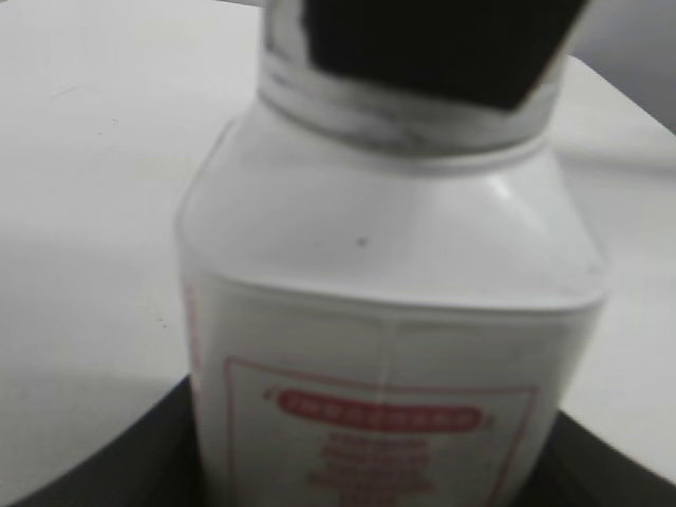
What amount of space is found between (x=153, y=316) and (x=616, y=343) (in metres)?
0.173

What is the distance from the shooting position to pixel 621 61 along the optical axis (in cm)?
63.6

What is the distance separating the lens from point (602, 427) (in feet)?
0.552

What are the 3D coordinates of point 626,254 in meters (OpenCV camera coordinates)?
(0.145, 0.009, 0.264)

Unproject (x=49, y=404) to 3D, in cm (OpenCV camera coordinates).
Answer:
(-7.8, 4.5, 14.2)

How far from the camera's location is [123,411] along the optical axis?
0.143 m

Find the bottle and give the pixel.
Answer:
(391, 317)

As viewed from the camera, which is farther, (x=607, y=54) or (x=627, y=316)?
(x=607, y=54)

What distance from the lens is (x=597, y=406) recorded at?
0.578ft

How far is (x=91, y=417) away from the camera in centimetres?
14.0

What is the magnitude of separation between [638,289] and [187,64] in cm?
33.3

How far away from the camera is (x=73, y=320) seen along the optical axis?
169 mm

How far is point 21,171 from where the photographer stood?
245mm

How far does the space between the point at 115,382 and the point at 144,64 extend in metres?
0.299

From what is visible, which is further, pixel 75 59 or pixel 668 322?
pixel 75 59

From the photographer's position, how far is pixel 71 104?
1.028 feet

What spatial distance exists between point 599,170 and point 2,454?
1.141 feet

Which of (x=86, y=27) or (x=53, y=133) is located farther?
(x=86, y=27)
